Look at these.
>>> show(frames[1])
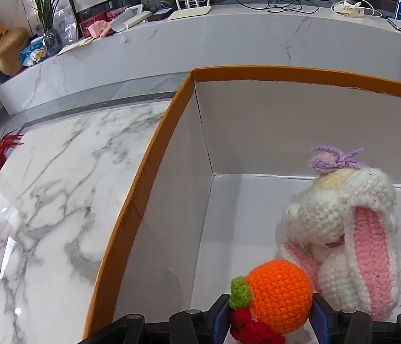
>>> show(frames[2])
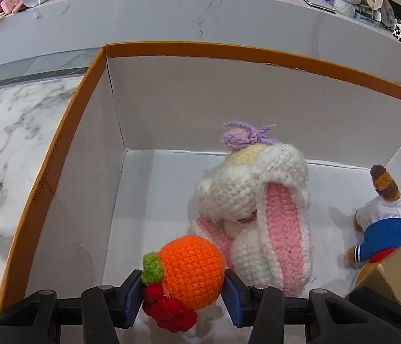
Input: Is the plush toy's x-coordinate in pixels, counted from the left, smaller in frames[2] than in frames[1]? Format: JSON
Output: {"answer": "yes"}
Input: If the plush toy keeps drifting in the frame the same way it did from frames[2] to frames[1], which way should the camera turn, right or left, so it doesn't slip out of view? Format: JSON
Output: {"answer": "right"}
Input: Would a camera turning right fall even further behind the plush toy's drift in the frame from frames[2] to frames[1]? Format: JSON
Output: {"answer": "no"}
